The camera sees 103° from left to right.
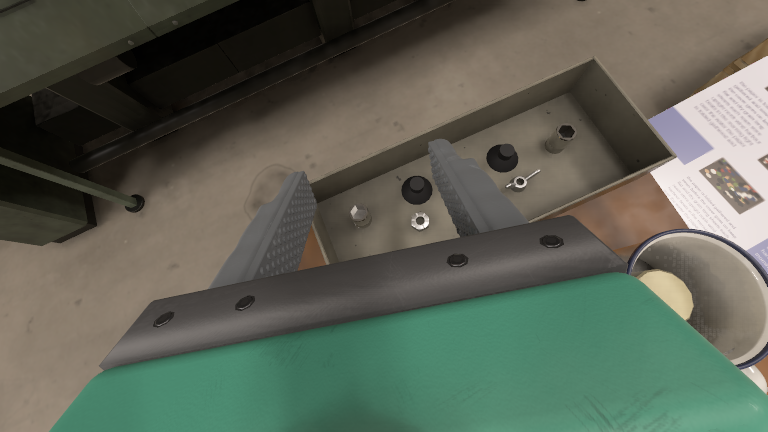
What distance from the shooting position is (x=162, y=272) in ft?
4.020

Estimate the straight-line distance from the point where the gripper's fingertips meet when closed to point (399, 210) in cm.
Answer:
13.1

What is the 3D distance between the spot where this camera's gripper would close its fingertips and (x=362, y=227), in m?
0.127

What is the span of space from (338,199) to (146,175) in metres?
1.444

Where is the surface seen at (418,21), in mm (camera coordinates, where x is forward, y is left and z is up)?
(1443, -161, 909)

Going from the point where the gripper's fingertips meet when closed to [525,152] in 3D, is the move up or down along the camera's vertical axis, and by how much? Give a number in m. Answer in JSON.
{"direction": "up", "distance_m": 0.040}

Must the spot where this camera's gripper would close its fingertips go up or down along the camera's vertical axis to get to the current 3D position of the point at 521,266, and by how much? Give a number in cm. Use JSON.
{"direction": "down", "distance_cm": 3.5}

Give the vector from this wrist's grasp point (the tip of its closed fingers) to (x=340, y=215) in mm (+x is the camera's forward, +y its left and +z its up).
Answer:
(132, 36, -24)

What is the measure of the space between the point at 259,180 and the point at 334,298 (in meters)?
1.340

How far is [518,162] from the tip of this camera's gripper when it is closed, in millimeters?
196

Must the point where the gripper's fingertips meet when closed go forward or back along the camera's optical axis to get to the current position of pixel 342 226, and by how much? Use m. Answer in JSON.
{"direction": "forward", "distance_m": 0.129}

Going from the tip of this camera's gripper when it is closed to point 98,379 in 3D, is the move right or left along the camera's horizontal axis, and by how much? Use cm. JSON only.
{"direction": "left", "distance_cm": 4.9}

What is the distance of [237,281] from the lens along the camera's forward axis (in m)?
0.099

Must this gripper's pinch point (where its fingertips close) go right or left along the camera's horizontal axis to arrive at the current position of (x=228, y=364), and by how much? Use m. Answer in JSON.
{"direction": "left", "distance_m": 0.021}

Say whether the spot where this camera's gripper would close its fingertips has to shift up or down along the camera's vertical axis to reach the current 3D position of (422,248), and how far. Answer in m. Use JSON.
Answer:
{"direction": "down", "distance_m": 0.032}

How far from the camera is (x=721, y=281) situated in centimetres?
22.2

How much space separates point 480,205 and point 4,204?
60.74 inches

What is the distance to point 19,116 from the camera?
1179 millimetres

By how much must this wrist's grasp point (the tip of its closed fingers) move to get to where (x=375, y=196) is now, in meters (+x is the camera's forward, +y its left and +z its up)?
(0.134, 0.000, -0.004)

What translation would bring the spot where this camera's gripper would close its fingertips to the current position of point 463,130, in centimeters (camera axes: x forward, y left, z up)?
(12.4, -8.8, 6.1)
